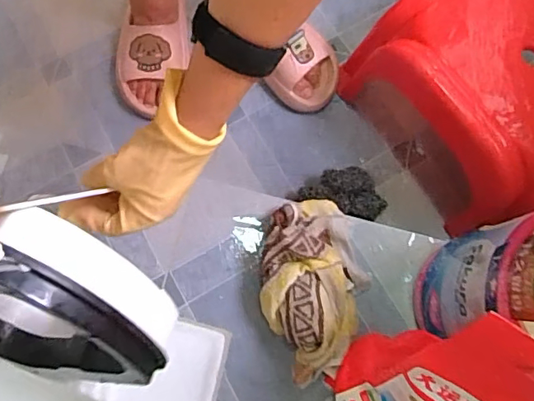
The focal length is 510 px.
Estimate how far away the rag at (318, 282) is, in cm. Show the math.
Opposite edges: (281, 205), (337, 367)
Actual size ~ 19.1 cm
Apparent size = sqrt((337 - 281)**2 + (367 - 205)**2) = 171 px
Depth = focal length * actual size / apparent size = 510 * 19.1 / 171 = 57.0 cm
